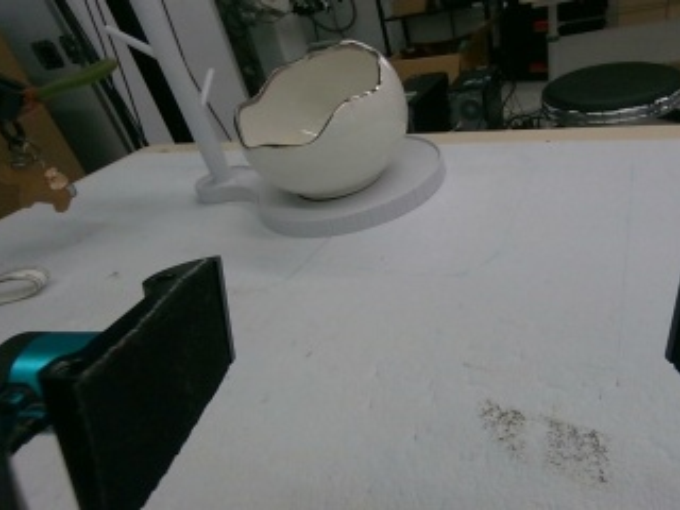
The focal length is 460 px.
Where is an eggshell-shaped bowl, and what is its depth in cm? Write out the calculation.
Pixel: (341, 83)
Edges: (252, 162), (402, 87)
Apparent span = √((402 - 252)² + (162 - 87)²) = 168 px
Real span ≈ 12.3 cm
Distance from the camera = focal length · real span / apparent span = 460 · 12.3 / 168 = 33.7 cm
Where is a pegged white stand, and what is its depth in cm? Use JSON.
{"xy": [298, 217], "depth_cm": 35.6}
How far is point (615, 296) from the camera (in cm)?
23.4
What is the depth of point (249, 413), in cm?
22.0
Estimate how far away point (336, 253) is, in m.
0.325
